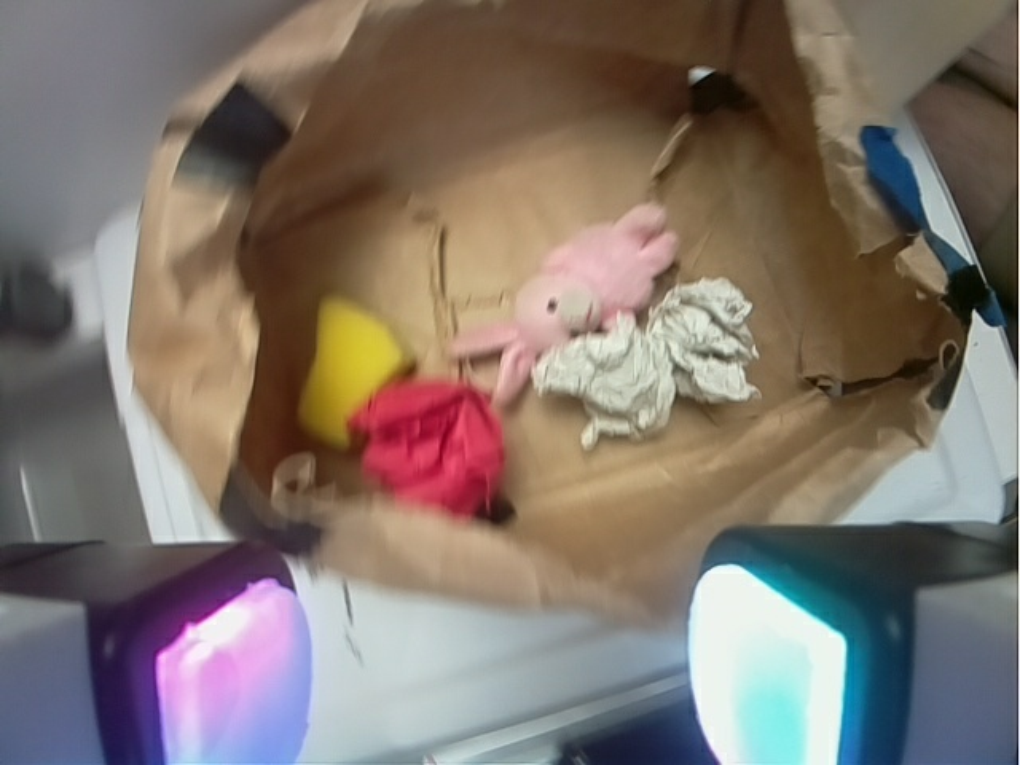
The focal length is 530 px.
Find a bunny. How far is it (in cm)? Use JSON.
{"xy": [596, 278], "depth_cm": 22.5}
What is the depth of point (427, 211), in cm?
26.1
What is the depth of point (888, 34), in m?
0.23
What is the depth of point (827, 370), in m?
0.23
